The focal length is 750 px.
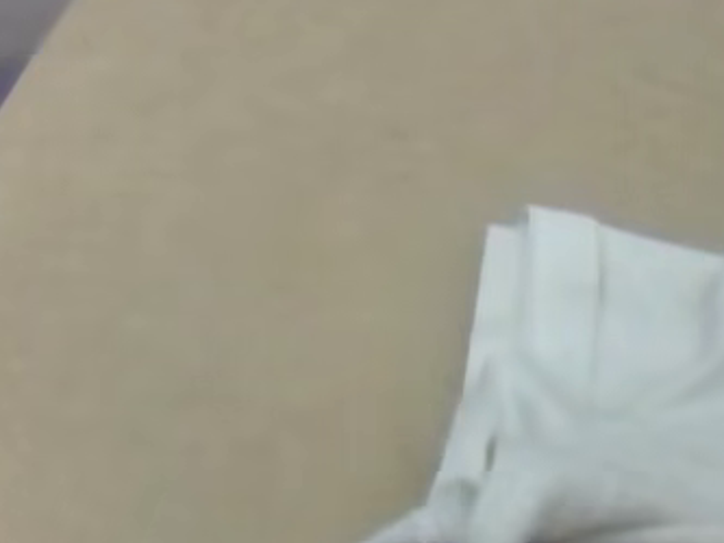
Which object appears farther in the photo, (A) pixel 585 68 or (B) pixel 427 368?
(A) pixel 585 68

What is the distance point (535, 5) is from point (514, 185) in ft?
0.351

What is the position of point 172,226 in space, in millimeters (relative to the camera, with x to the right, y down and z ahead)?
(-69, -17, 268)

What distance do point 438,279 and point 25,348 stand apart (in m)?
0.147

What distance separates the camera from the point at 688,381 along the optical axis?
196 mm

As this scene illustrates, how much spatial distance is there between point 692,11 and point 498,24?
9.5 cm

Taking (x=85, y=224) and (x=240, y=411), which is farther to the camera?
(x=85, y=224)

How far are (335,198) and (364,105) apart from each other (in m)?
0.047

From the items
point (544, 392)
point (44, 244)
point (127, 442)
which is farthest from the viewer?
point (44, 244)

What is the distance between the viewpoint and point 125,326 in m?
0.249

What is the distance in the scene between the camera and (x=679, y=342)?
205 mm

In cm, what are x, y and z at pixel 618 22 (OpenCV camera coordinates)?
(11.1, -11.5, 31.2)

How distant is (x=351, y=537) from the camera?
0.676 feet

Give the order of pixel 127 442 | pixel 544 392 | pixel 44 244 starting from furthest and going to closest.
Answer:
1. pixel 44 244
2. pixel 127 442
3. pixel 544 392

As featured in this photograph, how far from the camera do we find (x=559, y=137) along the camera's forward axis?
27.7cm

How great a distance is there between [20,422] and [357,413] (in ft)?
0.381

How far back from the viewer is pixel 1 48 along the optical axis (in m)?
0.551

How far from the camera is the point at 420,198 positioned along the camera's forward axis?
26.6cm

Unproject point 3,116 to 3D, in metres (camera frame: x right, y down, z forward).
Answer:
(-0.165, -0.075, 0.312)

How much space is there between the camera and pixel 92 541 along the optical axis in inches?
8.30

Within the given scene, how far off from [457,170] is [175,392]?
126 mm

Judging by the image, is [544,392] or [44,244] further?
[44,244]

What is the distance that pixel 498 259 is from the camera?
238mm
